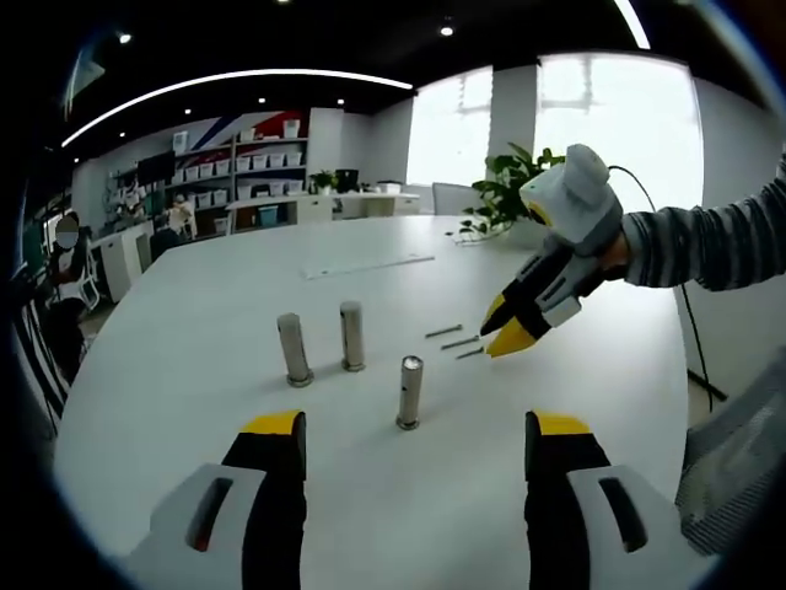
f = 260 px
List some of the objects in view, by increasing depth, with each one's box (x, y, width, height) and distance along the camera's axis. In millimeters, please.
silver metal cylinder: [395, 355, 29, 75], 161 mm
silver metal cylinder: [278, 313, 35, 74], 190 mm
silver metal cylinder: [340, 301, 25, 71], 216 mm
green potted plant: [459, 143, 106, 102], 762 mm
gray office chair: [432, 183, 51, 32], 1681 mm
green potted plant: [309, 170, 29, 25], 3028 mm
white storage bin: [199, 162, 15, 16], 3349 mm
white storage bin: [215, 160, 15, 16], 3515 mm
white storage bin: [198, 192, 13, 17], 3515 mm
white storage bin: [212, 189, 15, 16], 3674 mm
white storage bin: [236, 156, 15, 16], 3703 mm
white storage bin: [253, 154, 15, 16], 3854 mm
white storage bin: [284, 119, 16, 20], 3953 mm
white storage bin: [269, 181, 16, 16], 4255 mm

